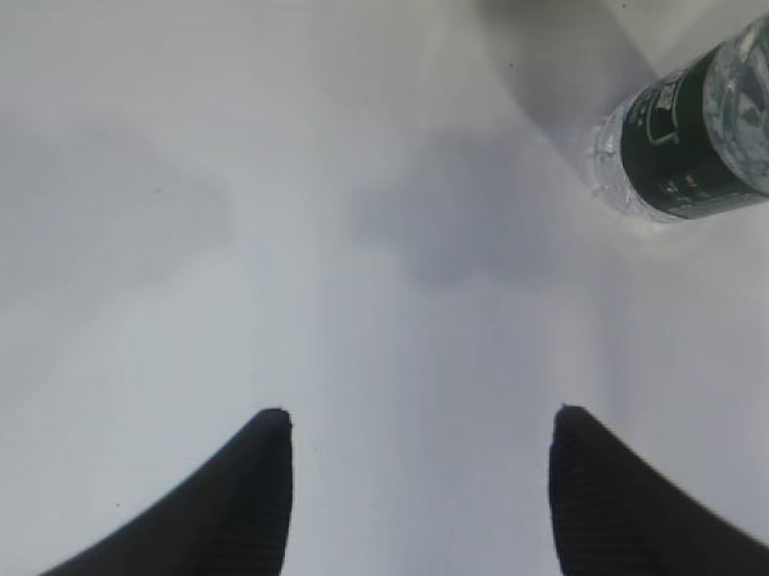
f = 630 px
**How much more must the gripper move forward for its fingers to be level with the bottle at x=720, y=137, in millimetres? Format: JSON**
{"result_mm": 95}

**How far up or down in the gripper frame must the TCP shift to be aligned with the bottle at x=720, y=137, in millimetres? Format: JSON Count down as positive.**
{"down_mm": -46}

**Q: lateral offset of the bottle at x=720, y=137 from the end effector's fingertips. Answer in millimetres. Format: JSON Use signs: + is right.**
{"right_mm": 91}

